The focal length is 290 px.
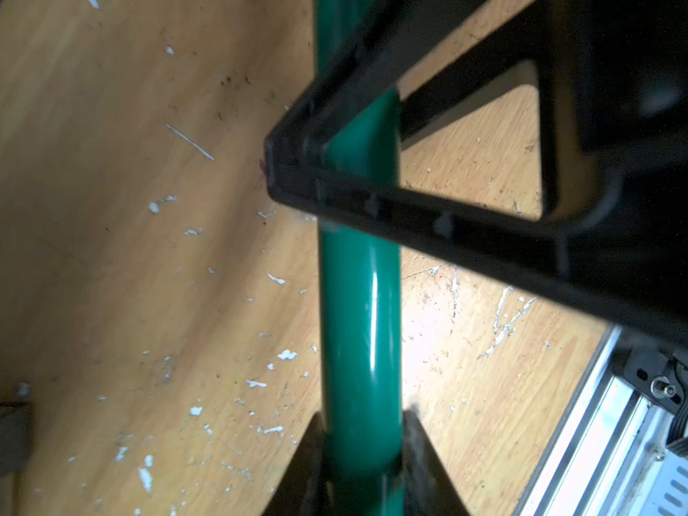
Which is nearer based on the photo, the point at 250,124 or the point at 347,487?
the point at 347,487

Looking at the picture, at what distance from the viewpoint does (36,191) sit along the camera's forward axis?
0.543 ft

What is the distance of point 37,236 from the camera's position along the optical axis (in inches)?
6.54

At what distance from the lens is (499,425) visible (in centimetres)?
20.4

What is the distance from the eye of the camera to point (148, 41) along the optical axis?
170mm

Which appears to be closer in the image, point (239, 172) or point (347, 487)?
point (347, 487)

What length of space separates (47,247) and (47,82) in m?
0.084

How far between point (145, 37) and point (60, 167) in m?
0.083

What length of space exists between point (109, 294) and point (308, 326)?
0.377 ft

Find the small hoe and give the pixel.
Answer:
[361,335]

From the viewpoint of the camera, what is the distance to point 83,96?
16.7 cm

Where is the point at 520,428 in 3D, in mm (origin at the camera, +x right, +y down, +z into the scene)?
(130, 117, 207)

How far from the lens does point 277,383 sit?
0.183 m

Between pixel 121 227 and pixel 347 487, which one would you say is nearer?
pixel 347 487

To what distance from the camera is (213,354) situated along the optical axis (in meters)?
0.178

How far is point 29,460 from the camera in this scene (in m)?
0.168

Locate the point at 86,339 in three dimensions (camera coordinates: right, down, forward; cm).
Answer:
(-14.6, 4.4, 17.0)

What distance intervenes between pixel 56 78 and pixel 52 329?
130mm
